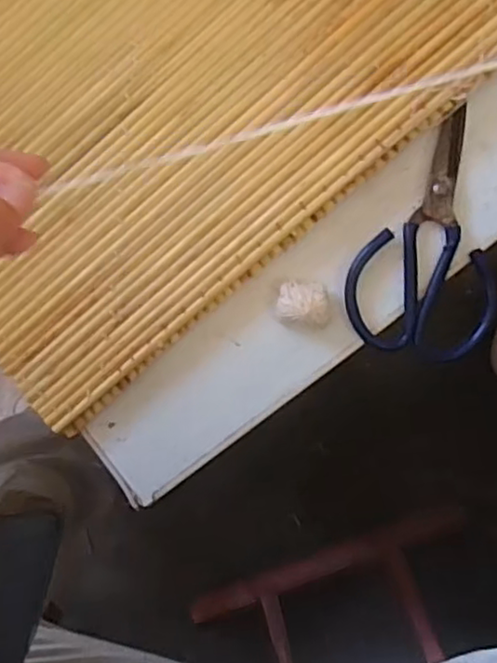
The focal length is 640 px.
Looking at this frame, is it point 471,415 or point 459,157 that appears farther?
point 471,415

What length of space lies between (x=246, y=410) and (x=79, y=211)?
0.198 m

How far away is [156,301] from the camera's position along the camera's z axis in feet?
1.567

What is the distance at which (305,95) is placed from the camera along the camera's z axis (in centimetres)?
45.2

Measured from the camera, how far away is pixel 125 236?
1.555 ft

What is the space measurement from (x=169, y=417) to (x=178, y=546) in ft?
1.041

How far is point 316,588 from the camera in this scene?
709 millimetres

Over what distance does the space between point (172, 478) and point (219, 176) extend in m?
0.235

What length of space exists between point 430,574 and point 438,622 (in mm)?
49

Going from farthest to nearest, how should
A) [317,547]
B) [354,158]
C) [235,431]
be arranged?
[317,547], [235,431], [354,158]

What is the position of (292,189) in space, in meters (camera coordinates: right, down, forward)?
(0.031, -0.103, 0.460)

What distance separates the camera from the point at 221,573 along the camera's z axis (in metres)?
0.757

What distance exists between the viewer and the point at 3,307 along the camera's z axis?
1.584ft

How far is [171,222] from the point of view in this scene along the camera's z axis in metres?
0.472

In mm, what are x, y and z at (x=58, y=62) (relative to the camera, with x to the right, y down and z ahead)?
(-144, -203, 468)

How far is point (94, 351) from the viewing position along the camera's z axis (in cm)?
48.4

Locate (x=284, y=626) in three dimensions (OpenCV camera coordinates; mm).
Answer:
(36, 312, 699)

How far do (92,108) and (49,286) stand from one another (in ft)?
0.451

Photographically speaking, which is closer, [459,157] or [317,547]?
[459,157]

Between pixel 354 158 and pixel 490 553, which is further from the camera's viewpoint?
pixel 490 553

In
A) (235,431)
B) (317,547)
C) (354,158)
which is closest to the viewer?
(354,158)

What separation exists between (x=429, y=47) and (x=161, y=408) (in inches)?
13.00

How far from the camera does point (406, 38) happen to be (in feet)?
1.468
